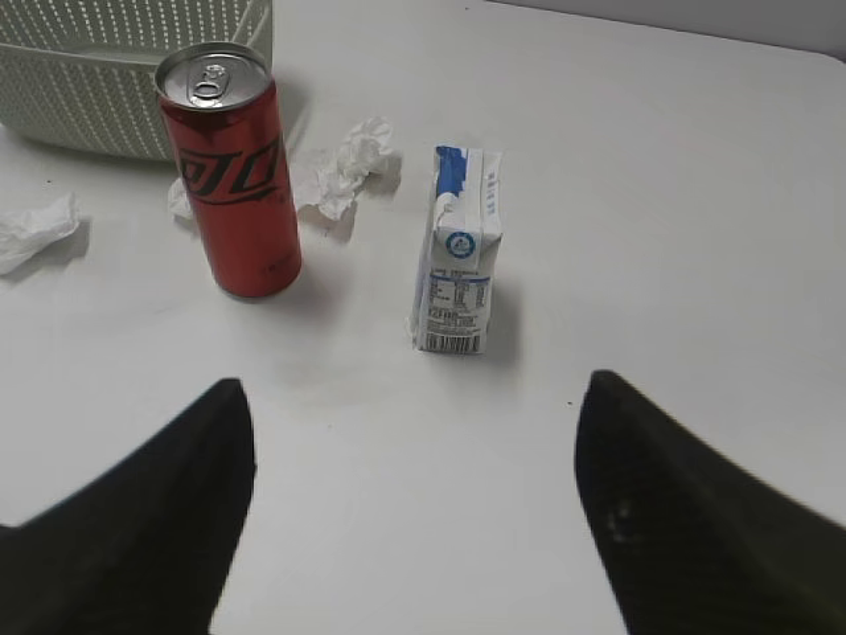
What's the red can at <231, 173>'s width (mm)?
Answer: Around 54 millimeters across.
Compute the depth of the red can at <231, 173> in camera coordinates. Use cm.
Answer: Roughly 31.7 centimeters.
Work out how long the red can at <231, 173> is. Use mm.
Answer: I'd say 143 millimeters.
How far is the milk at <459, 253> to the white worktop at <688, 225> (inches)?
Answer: ~8.8 inches
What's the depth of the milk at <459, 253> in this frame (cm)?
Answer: Roughly 31.1 centimeters.
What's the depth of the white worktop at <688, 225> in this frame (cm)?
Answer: Its depth is about 45.6 centimeters.
